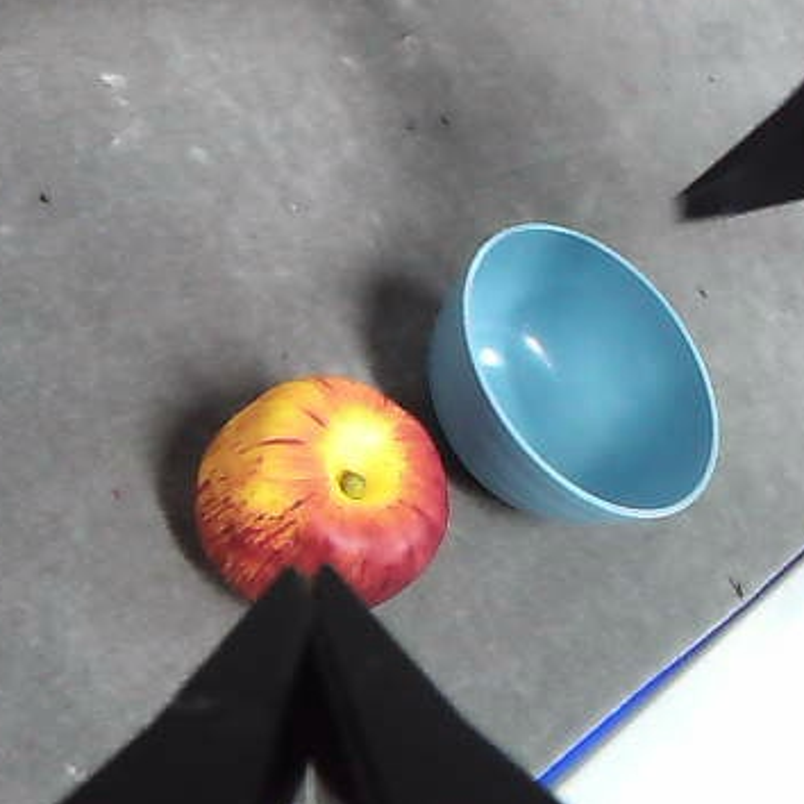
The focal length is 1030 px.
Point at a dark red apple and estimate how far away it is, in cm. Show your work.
Position in the image: (323, 487)
Edges: (194, 483), (448, 493)
Span in the image = √((448 − 194)² + (493 − 483)²) = 254 px
Actual span ≈ 8.0 cm
Depth = focal length × actual span ÷ span in the image = 1030 × 8.0 ÷ 254 = 32.4 cm
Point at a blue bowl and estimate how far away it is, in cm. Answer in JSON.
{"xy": [578, 371], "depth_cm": 44.8}
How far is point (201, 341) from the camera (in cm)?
37.6
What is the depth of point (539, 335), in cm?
45.2
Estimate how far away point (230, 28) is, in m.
0.463
